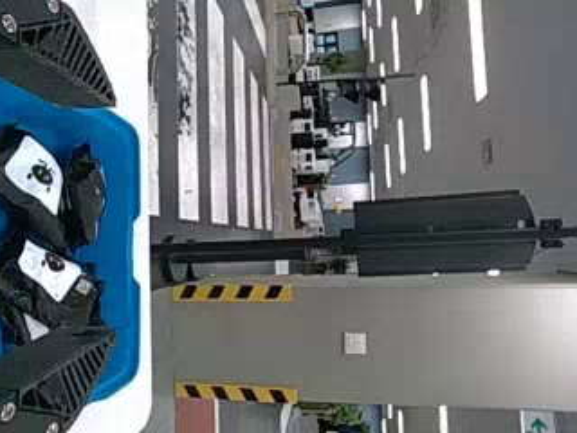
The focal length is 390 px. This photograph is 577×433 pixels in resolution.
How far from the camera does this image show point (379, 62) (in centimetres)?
766.7

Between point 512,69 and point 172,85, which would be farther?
point 512,69

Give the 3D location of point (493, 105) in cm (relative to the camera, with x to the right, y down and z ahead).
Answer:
(208.8, -114.0, 416.4)

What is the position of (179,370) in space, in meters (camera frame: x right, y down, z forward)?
(-0.711, 1.002, 2.490)

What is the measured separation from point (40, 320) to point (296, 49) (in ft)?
26.25

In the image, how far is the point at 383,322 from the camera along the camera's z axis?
2.38 meters

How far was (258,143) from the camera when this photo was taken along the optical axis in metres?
5.80

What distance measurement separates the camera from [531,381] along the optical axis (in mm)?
2266

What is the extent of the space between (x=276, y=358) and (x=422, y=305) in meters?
0.93

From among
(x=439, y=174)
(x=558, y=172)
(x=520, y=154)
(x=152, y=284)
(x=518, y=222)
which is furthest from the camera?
(x=439, y=174)

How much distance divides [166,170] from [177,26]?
1.08m

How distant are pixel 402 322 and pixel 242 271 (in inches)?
94.78

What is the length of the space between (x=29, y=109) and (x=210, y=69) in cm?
341.8

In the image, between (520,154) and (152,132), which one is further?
(520,154)

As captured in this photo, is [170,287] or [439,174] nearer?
[170,287]

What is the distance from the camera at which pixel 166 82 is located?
8.423 ft

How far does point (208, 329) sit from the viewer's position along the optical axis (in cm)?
249.4

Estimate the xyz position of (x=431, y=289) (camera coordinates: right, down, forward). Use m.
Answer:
(0.835, 0.430, 2.369)

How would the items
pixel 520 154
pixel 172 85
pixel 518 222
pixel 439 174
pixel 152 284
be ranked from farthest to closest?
pixel 439 174, pixel 520 154, pixel 172 85, pixel 152 284, pixel 518 222

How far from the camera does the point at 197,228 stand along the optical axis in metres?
3.11

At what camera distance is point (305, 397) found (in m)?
2.39

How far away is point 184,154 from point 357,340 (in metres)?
1.76

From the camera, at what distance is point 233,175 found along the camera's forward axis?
14.012 ft
